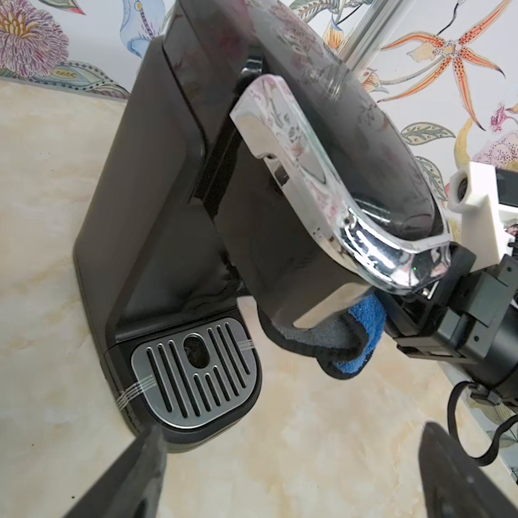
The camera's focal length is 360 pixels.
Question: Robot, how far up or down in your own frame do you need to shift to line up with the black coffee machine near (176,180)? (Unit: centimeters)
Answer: up by 3.6

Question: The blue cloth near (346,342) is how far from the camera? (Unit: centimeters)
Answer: 22.1

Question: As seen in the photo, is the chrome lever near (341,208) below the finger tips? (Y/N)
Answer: N

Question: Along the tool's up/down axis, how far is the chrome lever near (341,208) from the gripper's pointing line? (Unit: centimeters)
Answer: up by 4.3

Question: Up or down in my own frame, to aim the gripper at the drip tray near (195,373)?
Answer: down

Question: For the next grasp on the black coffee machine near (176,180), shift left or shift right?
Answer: left

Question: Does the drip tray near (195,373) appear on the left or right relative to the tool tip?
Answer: left

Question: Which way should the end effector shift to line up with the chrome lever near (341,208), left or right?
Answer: right

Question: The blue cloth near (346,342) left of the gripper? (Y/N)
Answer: N

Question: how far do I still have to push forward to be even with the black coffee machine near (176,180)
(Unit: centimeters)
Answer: 10.3

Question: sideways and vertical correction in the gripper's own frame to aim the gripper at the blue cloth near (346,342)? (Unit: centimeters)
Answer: right by 3.2; down by 6.3

